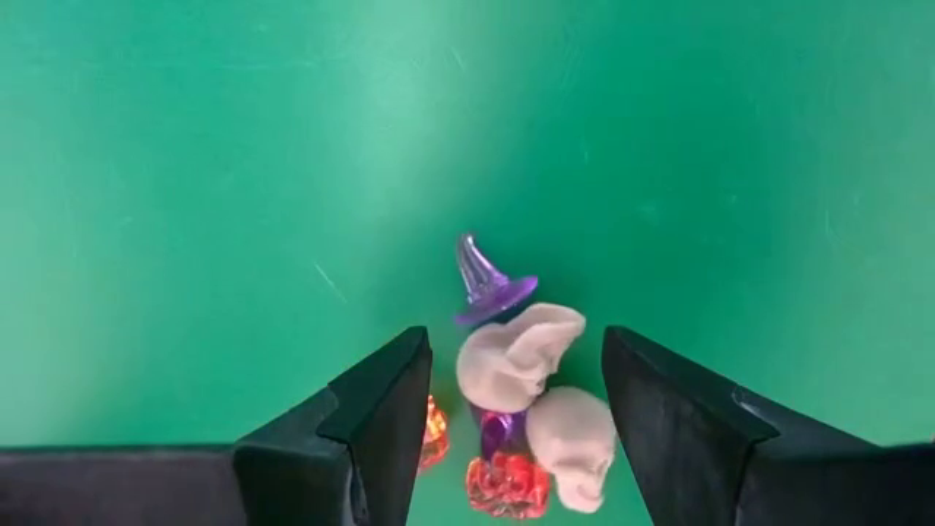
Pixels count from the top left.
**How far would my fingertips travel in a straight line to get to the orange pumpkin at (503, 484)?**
About 3.1 cm.

